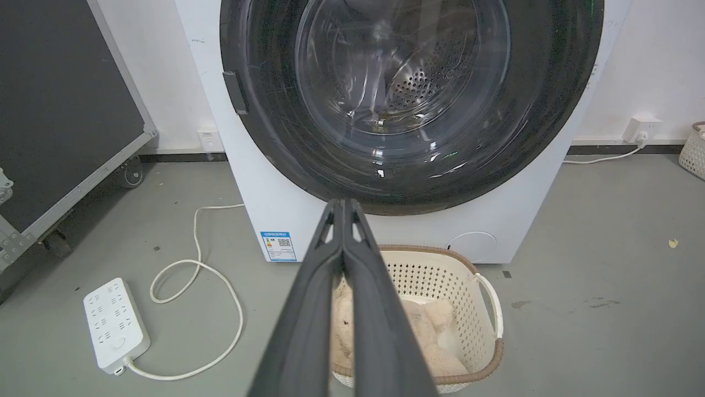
Q: What is the distance between the camera and the black wheeled case at (60, 111), in cm?
A: 72.4
Q: Where along the depth axis is pixel (121, 259), counting from the camera, in cm?
A: 77.5
Q: Measure the straight-line distance from the door at (275, 132) to pixel (478, 178). Use cm.
A: 34.0
Q: Straight-line distance, pixel (82, 272) to the black wheeled case at (60, 111), in cm?
A: 46.9
Q: For this image, determine the depth of the door at (275, 132). Use cm.
A: 42.8
